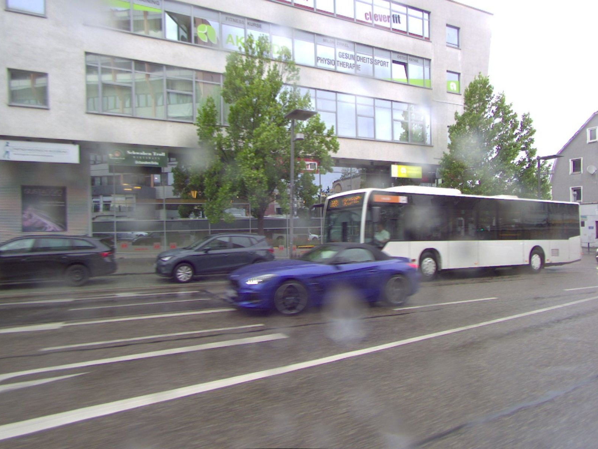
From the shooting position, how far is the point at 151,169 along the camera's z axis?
857 inches

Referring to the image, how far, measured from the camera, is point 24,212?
18.5 m

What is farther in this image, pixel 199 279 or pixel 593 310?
pixel 199 279

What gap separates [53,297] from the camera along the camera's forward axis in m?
10.3

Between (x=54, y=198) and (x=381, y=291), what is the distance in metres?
18.7

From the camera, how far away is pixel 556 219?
55.5 ft

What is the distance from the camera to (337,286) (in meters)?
7.27

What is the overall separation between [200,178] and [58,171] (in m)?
7.55

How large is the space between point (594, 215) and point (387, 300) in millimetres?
37673

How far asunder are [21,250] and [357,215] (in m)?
9.92

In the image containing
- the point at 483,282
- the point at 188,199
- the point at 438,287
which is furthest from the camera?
the point at 188,199

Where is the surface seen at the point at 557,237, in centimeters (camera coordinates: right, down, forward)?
(1077, 53, 1569)

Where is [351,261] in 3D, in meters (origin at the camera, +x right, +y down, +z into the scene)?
(1.06, 0.72, 7.50)

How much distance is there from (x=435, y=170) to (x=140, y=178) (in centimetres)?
2175

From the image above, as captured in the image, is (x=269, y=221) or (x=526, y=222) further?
(x=269, y=221)

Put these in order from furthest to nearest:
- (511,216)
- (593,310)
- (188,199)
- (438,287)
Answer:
(188,199) > (511,216) > (438,287) > (593,310)

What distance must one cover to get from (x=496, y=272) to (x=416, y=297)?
7.25 metres

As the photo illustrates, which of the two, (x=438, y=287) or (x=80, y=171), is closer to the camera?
(x=438, y=287)

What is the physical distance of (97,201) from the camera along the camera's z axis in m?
20.0

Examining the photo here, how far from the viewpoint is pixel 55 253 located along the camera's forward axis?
34.3 feet

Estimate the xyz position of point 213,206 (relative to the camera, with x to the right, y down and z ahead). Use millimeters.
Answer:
(-4305, -848, 18335)

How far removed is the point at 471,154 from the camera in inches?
1056

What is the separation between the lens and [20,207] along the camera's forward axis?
60.3ft
